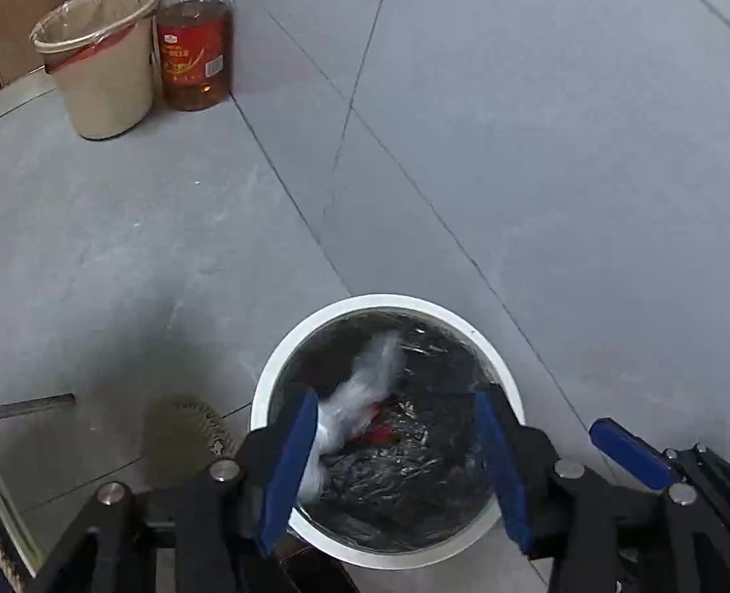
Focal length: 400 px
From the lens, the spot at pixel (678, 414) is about 22.3 centimeters away.
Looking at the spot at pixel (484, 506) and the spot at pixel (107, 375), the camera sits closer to the spot at pixel (484, 506).
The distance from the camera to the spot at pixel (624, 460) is 16.6 centimeters.
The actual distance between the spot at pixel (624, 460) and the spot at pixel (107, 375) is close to 65.4 centimeters.
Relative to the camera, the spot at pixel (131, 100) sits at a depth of 66.5 centimeters.
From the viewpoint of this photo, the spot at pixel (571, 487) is 6.8 centimeters away.
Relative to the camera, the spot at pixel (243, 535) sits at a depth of 6.5 centimeters.
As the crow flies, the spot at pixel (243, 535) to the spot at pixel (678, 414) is 30.6 centimeters.
